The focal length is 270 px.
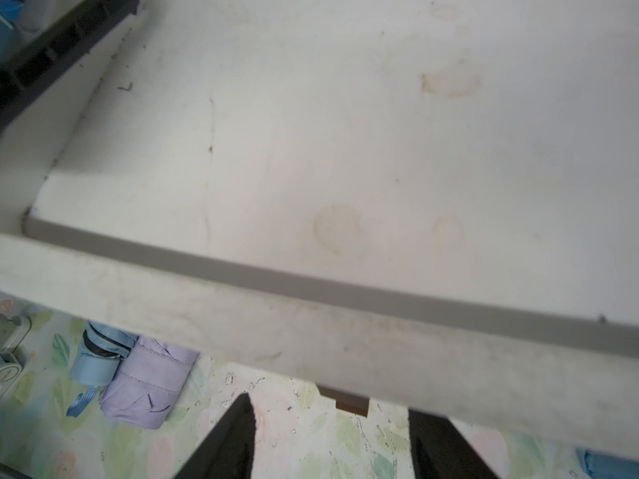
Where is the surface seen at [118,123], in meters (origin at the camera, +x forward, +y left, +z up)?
(0.114, 0.083, 0.044)

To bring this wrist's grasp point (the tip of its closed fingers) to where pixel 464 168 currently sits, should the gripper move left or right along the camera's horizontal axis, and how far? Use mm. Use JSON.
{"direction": "right", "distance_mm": 42}

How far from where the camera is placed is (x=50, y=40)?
90 mm

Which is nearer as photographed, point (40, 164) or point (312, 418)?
point (40, 164)

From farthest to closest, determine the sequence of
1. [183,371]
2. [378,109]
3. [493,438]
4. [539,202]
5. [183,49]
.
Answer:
1. [183,371]
2. [493,438]
3. [183,49]
4. [378,109]
5. [539,202]

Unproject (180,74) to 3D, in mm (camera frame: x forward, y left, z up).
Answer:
(116, 58, 65)

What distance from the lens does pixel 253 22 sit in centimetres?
11.6

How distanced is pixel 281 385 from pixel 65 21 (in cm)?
29.5

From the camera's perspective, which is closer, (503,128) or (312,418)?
(503,128)

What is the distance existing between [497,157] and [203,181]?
9.7cm

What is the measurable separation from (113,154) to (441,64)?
0.128m

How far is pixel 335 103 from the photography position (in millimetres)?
100

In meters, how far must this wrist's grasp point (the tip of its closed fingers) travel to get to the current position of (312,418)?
0.216

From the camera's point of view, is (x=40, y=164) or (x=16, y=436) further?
(x=16, y=436)

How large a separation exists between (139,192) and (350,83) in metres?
0.087

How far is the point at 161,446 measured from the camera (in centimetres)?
29.0

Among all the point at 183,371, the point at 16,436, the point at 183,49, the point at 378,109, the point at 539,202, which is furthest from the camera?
the point at 16,436

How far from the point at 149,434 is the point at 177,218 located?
1.060 ft

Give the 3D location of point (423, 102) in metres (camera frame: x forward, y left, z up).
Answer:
(0.093, -0.036, 0.044)

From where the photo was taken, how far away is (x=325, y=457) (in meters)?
0.259

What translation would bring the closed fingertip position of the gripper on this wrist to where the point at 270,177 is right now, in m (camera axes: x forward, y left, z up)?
(0.001, 0.019, 0.074)

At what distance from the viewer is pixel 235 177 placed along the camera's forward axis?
0.318 feet

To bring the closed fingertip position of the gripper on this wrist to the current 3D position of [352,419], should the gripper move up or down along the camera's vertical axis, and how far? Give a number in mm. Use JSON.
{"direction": "down", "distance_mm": 117}

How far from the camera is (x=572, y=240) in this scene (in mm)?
69

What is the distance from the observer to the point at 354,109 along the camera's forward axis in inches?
3.86

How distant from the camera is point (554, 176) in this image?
77mm

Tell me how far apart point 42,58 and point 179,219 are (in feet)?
0.206
